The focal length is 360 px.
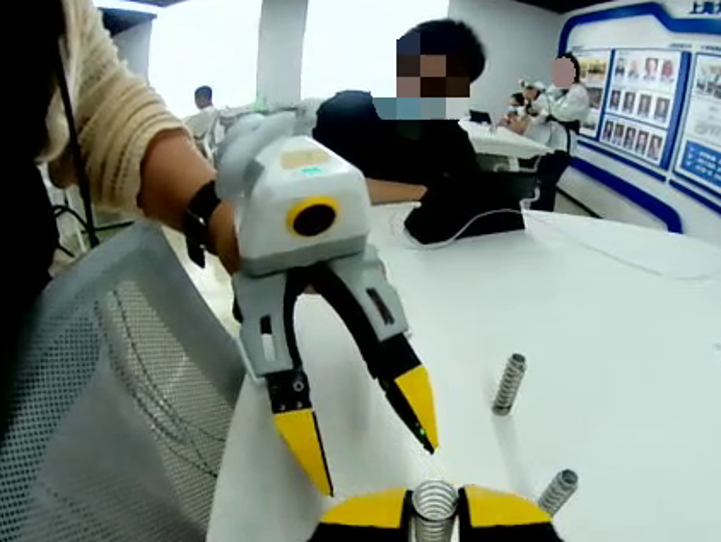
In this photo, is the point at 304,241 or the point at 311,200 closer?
the point at 311,200

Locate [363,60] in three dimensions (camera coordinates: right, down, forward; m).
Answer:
(-0.099, -2.596, 3.921)

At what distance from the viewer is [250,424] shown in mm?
258

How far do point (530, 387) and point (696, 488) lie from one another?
18.6 cm

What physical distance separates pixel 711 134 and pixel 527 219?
7.522 feet

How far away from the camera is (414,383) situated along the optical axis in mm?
188

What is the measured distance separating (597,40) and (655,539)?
4376mm

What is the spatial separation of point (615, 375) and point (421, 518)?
0.993ft

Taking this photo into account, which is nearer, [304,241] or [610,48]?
[304,241]

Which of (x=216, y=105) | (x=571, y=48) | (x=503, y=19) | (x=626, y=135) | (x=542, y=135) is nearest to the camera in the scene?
(x=542, y=135)

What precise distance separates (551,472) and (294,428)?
186mm

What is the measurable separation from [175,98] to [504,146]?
4446 millimetres

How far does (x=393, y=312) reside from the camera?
20.9 centimetres

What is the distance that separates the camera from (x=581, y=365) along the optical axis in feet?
0.99

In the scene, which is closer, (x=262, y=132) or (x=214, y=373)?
(x=262, y=132)

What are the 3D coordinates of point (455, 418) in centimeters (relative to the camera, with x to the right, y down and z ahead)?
(7.2, 11.5, 25.9)

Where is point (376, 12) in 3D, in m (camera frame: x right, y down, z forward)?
(0.000, -3.191, 3.618)

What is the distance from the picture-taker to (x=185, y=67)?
154.76 inches

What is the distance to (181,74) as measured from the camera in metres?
3.97

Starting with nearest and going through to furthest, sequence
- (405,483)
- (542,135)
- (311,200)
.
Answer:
(311,200) → (405,483) → (542,135)

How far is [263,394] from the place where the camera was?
0.29 m

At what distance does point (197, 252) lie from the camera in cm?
27.2

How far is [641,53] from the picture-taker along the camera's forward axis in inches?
80.44
